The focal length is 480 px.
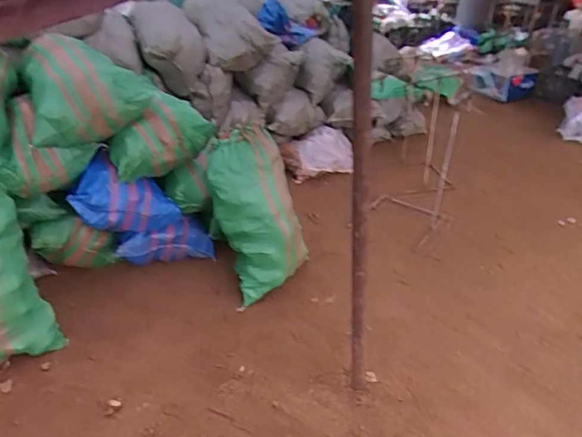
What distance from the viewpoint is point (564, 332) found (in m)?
1.830

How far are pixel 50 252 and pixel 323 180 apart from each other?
155.7 centimetres

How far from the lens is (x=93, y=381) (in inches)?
65.44

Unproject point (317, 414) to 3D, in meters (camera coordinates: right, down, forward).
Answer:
(0.084, 0.622, 1.511)

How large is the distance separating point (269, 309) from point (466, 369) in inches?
30.47

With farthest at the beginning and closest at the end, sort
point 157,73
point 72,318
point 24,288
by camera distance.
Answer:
point 157,73 > point 72,318 > point 24,288

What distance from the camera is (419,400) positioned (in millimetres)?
1558

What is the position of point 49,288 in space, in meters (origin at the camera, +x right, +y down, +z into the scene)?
(-0.975, 0.282, 1.924)

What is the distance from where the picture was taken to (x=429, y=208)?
2543mm

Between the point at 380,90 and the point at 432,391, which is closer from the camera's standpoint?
the point at 432,391

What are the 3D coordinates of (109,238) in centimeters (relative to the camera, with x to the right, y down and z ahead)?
(-78.1, 8.6, 204.3)

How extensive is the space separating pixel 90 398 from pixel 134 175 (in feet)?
2.859

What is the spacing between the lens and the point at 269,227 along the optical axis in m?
1.811

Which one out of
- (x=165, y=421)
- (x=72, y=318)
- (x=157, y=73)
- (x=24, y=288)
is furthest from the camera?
(x=157, y=73)

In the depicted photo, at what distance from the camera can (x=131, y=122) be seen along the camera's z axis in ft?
6.098

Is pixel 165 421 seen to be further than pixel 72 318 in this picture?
No

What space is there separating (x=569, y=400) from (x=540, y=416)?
0.434 feet

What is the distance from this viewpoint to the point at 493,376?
1.709 m

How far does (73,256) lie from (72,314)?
0.309m

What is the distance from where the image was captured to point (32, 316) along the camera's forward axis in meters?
1.667

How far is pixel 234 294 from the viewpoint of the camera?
212.1 centimetres

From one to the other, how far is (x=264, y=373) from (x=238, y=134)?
0.872 m

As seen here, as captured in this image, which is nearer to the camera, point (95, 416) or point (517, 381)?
point (95, 416)
